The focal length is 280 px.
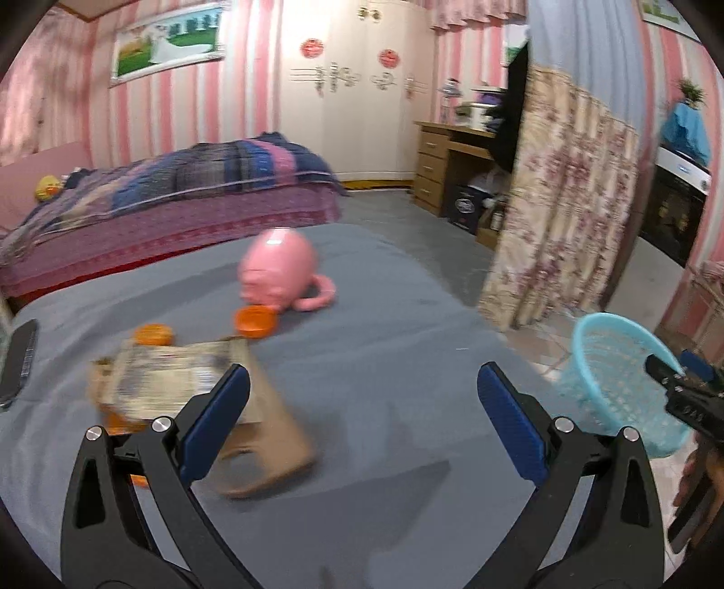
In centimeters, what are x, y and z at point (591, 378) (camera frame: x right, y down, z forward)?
(24.0, 9.5, 20.7)

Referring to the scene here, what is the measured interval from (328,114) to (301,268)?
2.409 metres

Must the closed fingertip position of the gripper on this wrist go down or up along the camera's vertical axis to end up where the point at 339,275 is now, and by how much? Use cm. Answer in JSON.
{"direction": "up", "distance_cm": 5.1}

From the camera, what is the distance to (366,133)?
2.371 meters

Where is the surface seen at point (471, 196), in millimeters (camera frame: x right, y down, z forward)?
(786, -655, 1816)

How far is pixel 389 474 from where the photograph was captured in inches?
6.27

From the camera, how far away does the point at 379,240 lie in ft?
1.457

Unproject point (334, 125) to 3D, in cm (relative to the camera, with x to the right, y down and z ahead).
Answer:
(-24.8, -146.8, 221.5)

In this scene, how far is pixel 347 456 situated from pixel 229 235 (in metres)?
1.092

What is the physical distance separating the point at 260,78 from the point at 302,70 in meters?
0.689

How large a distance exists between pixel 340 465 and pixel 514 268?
2.743 feet

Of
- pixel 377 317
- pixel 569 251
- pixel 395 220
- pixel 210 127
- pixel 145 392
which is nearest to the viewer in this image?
pixel 145 392

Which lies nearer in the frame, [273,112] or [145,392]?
[145,392]

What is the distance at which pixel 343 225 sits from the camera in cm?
48.2

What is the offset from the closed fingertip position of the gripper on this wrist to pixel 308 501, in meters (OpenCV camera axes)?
(-0.034, 0.102, 0.008)

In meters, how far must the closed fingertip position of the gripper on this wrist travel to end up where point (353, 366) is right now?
0.113

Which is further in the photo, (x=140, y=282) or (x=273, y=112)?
(x=273, y=112)

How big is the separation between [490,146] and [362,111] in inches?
56.46

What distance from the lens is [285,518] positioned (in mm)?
126

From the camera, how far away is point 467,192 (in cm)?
184.3

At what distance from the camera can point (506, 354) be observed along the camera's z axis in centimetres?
25.5

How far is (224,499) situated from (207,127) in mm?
3128

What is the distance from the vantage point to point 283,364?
0.235m

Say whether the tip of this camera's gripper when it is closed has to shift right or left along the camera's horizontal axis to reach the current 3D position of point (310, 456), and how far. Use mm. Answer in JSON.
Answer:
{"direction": "left", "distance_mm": 34}

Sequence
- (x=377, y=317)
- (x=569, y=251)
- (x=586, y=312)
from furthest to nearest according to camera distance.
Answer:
(x=586, y=312)
(x=569, y=251)
(x=377, y=317)

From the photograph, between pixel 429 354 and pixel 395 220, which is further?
pixel 395 220

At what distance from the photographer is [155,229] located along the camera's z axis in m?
0.901
